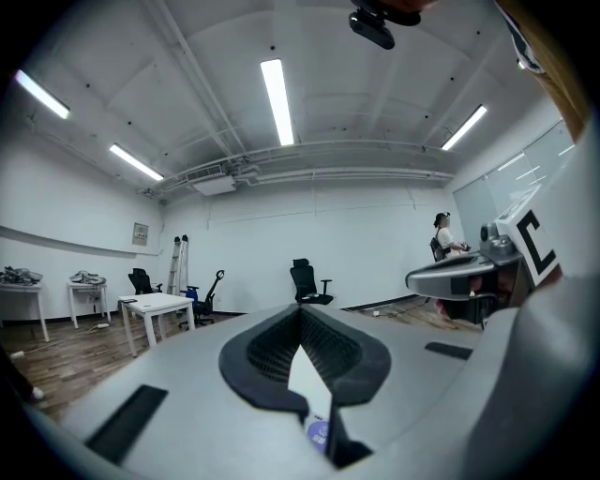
In three-dimensional space, how far apart are the spot at (414, 227) and the spot at (400, 260)?
Options: 1.43 meters | 0.92 meters | 0.59 meters | 0.38 meters
Answer: 0.92 meters
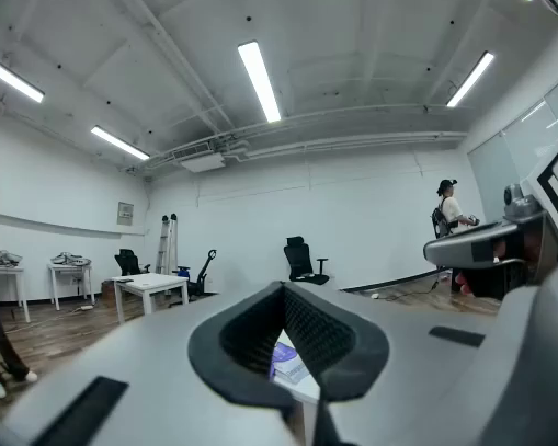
In three-dimensional space, how far apart are the spot at (224, 118) and the spot at (226, 288)?
Options: 1.07 meters | 3.46 meters | 6.22 meters | 1.93 meters
Answer: 3.46 meters
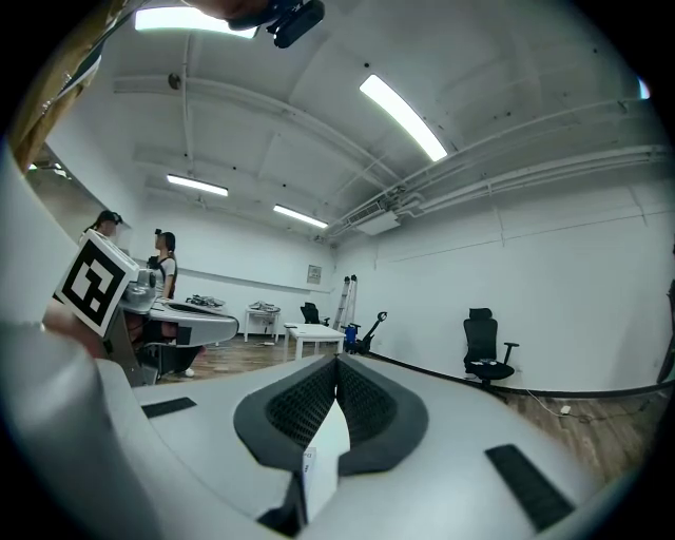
In three-dimensional space, how far apart are the spot at (470, 206) and the spot at (417, 240)?
Options: 1.19 meters | 2.23 meters
Answer: 1.19 meters
